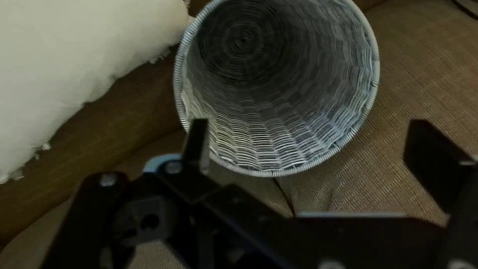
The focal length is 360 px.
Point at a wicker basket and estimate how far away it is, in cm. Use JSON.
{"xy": [277, 78], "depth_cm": 73.2}
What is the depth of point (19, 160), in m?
0.595
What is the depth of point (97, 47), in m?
0.519
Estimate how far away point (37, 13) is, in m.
0.470
